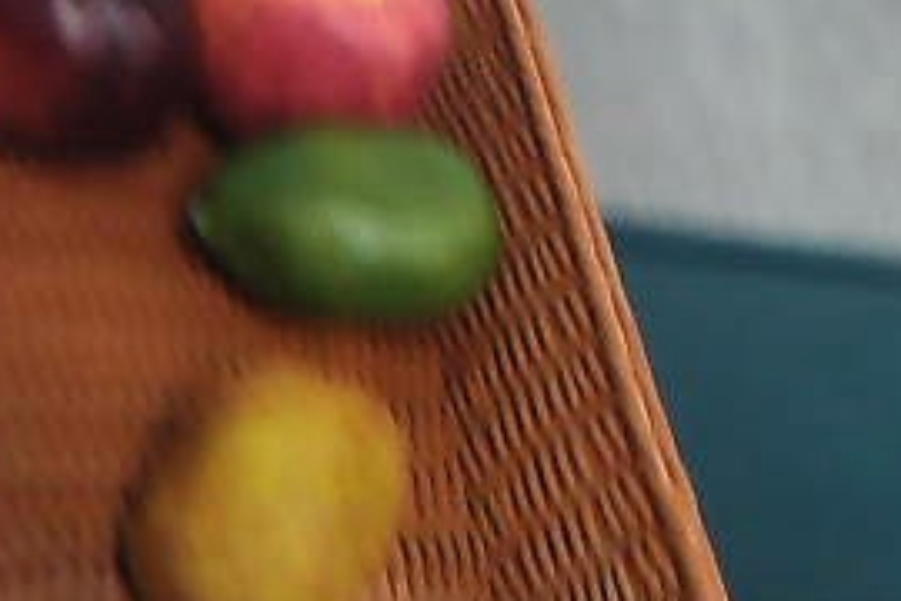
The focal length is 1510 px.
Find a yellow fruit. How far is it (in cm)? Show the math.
Position in the image: (261, 522)
Endpoints: (153, 464), (390, 555)
Apparent size = √((390 - 153)² + (555 - 464)²) = 254 px
True size ≈ 5.8 cm
Distance = focal length · true size / apparent size = 1510 · 5.8 / 254 = 34.5 cm
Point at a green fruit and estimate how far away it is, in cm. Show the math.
Position in the image: (368, 222)
Endpoints: (191, 223), (498, 223)
Apparent size = 498 - 191 = 307 px
True size ≈ 8.1 cm
Distance = focal length · true size / apparent size = 1510 · 8.1 / 307 = 39.8 cm
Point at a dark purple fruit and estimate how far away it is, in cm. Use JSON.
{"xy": [71, 28], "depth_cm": 37.6}
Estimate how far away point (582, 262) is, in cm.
42.0
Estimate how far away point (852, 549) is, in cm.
49.6
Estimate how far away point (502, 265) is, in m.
0.437
